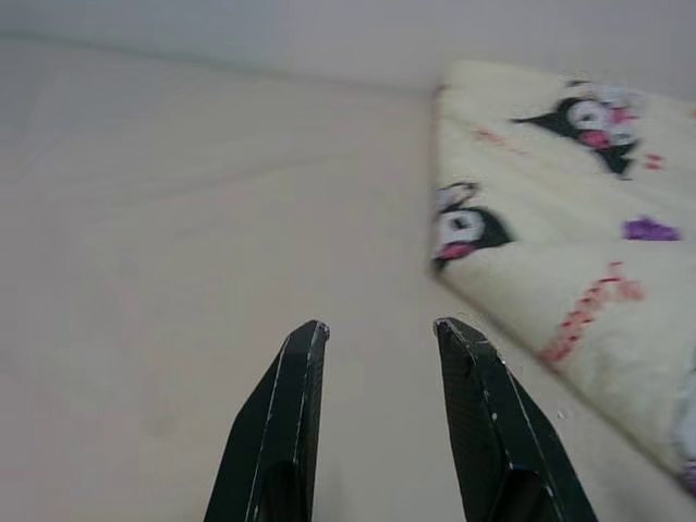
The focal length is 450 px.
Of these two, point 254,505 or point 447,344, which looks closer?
point 254,505

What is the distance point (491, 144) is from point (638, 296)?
0.365 m

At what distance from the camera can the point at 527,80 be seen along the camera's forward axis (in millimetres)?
859

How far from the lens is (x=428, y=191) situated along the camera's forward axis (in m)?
0.718

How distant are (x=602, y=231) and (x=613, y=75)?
1.498ft

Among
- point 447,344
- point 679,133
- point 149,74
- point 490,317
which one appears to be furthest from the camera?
point 149,74

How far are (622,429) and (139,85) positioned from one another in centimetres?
96.3

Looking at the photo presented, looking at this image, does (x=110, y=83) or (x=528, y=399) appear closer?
(x=528, y=399)

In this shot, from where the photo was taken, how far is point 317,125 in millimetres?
832

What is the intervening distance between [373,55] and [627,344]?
714 millimetres

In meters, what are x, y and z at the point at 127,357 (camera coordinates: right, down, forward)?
(-0.237, 0.104, 0.481)

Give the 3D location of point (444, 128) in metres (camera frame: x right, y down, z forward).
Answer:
(0.172, -0.237, 0.795)

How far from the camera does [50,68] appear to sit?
35.38 inches

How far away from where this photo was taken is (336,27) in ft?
2.867

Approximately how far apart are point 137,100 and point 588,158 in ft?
2.668

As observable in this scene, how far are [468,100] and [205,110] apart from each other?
493 millimetres

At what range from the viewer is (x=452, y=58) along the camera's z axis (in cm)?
89.0

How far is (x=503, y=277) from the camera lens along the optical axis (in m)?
0.515

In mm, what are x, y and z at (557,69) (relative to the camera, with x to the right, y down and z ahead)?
(414, -380, 879)

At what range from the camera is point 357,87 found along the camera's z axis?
3.084 ft

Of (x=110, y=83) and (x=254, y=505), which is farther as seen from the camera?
(x=110, y=83)

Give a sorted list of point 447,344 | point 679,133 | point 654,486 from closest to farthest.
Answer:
point 447,344 < point 654,486 < point 679,133

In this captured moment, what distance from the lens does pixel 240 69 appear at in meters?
0.954
